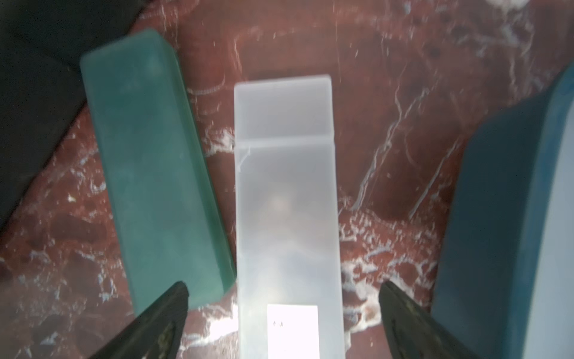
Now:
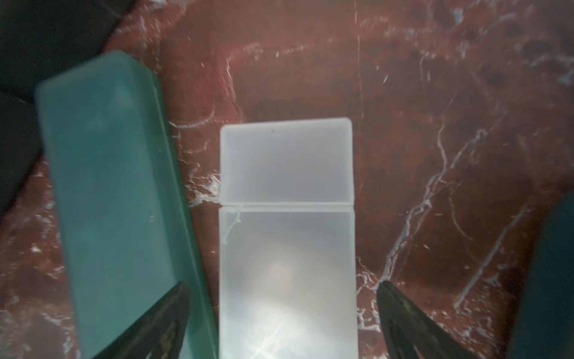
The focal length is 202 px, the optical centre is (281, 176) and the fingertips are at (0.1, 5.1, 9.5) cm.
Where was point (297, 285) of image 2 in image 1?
[291, 207]
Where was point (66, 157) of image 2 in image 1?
[107, 112]
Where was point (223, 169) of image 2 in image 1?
[236, 118]
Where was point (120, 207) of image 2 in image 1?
[155, 149]
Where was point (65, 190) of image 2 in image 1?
[107, 137]
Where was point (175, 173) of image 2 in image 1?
[195, 128]
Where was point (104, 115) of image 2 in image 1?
[140, 79]
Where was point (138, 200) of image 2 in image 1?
[169, 143]
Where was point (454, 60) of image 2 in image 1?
[405, 39]
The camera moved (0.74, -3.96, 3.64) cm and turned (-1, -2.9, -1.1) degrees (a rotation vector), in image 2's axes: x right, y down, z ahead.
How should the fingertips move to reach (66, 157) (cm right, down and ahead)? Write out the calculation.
Match in image 1: (107, 112)
Lens distortion: small
With the camera's turn undone = (107, 112) rotated by (1, 2.9, 1.1) degrees = (124, 108)
Disparity in x = 124 - 66 = 58 px
Pixels from centre = 124 - 281 = -157 px
Depth = (focal length × move right - pixels from centre × move ahead) / disparity = (202 × 0.74 - (-157) × 3.64) / 58 = (149.48 - (-571.48)) / 58 = 720.96 / 58 = 12.4 cm
Right of the camera = (x - centre x) × depth / focal length = (66 - 281) × 12.4 / 202 = -13.2 cm
Down from the camera = (y - centre y) × depth / focal length = (157 - 176) × 12.4 / 202 = -1.2 cm
Offset = (right, down, depth) - fingertips = (-13.2, -1.2, 12.4) - (0.1, 5.1, 9.5) = (-13.3, -6.3, 2.9) cm
Would closing now pinch that exact spot? no
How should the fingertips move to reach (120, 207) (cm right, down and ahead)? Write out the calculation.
Match in image 1: (155, 149)
Lens distortion: small
With the camera's turn undone = (155, 149) rotated by (1, 2.9, 1.1) degrees = (169, 144)
Disparity in y = 144 - 207 = -63 px
Pixels from centre = 144 - 176 = -32 px
Depth = (focal length × move down - pixels from centre × move ahead) / disparity = (202 × (-3.96) - (-32) × 3.64) / (-63) = (-799.92 - (-116.48)) / (-63) = -683.44 / (-63) = 10.8 cm
Right of the camera = (x - centre x) × depth / focal length = (120 - 281) × 10.8 / 202 = -8.6 cm
Down from the camera = (y - centre y) × depth / focal length = (207 - 176) × 10.8 / 202 = 1.7 cm
Offset = (right, down, depth) - fingertips = (-8.6, 1.7, 10.8) - (0.1, 5.1, 9.5) = (-8.7, -3.4, 1.3) cm
Would closing now pinch that exact spot? no
